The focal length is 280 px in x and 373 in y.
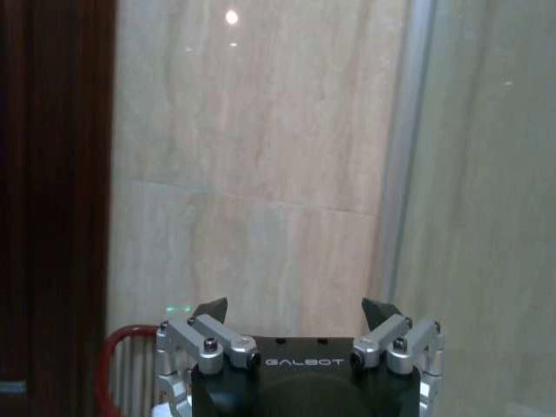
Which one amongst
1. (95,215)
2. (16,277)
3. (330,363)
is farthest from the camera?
(16,277)

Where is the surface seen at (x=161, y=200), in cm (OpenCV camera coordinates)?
(-21.1, -1.4, 49.2)

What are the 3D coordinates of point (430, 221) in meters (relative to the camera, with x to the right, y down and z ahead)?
(0.300, 0.017, 0.575)

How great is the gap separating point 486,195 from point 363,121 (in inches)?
11.89

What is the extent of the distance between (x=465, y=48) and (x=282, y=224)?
431 mm

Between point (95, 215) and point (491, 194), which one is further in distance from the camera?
point (491, 194)

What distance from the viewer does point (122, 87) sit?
1.519 ft

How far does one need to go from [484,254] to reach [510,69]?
0.287 meters

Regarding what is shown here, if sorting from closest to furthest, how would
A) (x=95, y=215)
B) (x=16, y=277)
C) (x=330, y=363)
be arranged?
(x=330, y=363) < (x=95, y=215) < (x=16, y=277)

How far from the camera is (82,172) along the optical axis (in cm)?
45.5

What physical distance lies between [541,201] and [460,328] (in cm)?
27.4

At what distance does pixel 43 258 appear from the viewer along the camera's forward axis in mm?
570

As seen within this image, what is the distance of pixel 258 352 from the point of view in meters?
0.130

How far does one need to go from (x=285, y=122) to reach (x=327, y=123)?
7.9 centimetres

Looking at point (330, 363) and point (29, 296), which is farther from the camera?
point (29, 296)

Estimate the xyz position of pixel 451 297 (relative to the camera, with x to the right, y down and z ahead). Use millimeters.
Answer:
(362, 140, 607)

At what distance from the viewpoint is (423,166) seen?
542mm

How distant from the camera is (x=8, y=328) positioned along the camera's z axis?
22.76 inches

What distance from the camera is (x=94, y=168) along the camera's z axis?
454 mm

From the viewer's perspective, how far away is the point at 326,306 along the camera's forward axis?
1.840 feet

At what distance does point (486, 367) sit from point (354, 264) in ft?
1.265

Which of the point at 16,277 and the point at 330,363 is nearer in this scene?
the point at 330,363

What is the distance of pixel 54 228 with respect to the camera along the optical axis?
1.848ft
